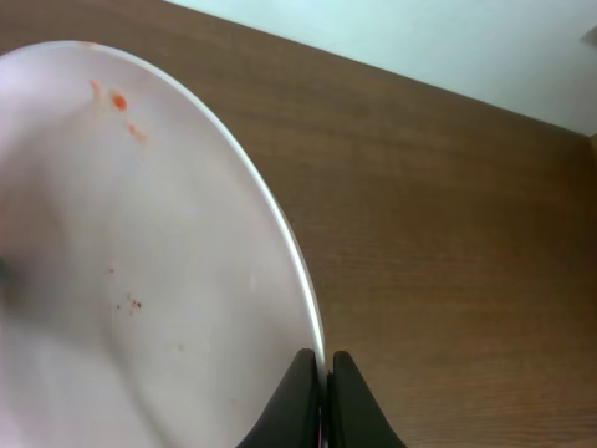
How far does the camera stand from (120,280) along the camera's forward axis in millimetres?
154

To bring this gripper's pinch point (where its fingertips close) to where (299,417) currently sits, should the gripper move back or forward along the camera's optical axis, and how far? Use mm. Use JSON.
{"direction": "back", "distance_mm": 32}

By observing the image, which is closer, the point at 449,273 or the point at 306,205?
the point at 306,205

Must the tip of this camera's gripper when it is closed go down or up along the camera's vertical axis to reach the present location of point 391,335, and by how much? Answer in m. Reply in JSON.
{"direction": "down", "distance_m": 0.062}

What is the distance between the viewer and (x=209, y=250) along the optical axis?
136 mm

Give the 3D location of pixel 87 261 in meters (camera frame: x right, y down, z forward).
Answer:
(-0.082, 0.015, 0.162)

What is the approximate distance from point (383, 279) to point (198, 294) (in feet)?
0.83

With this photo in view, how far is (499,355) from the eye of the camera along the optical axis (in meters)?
0.39

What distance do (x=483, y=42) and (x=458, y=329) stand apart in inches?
12.85

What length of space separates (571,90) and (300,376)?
2.095 feet

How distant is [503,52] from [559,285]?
0.951 ft

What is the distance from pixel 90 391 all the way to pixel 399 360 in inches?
9.90

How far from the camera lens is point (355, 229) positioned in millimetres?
372

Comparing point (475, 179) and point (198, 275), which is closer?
point (198, 275)

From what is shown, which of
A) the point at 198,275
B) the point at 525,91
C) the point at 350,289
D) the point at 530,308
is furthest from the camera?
the point at 525,91

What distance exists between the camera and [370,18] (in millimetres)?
416

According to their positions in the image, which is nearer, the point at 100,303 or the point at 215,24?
the point at 100,303

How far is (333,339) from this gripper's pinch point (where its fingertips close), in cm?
23.6

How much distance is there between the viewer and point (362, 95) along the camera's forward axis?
1.472ft

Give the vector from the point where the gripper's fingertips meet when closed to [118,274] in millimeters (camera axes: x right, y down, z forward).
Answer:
(-72, -16, 60)

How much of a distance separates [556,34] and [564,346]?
0.36 meters

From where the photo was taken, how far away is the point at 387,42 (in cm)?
44.7

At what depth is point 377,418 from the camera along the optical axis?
0.204 ft

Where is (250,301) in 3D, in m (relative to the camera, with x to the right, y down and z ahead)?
(-0.015, 0.024, 0.127)

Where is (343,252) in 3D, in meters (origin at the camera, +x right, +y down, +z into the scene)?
(0.041, 0.025, 0.357)

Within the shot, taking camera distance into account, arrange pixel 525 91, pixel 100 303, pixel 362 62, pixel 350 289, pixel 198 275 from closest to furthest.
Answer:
pixel 198 275 < pixel 100 303 < pixel 350 289 < pixel 362 62 < pixel 525 91

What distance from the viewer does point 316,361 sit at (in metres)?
0.09
